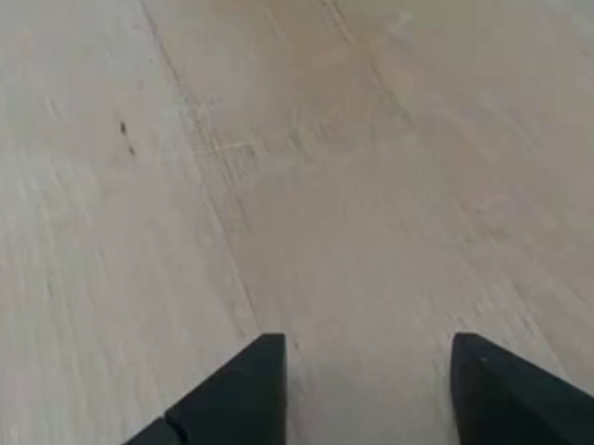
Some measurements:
Prompt: Checking: how far is the spot at (228, 262) from my camera right now? Tell me briefly.
Response: 11.7 cm.

Prompt: how far between the spot at (503, 188) and the spot at (173, 66)
Tell me briefly.
Response: approx 7.7 cm

Prompt: How far into the scene is the spot at (72, 129), counting from the camera? Tell me briefly.
Response: That's 13.7 cm.

